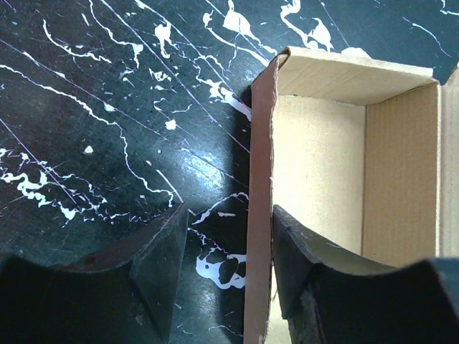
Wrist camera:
the box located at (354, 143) left/right of gripper = right
the box depth (from camera) (centimeters) = 19.8
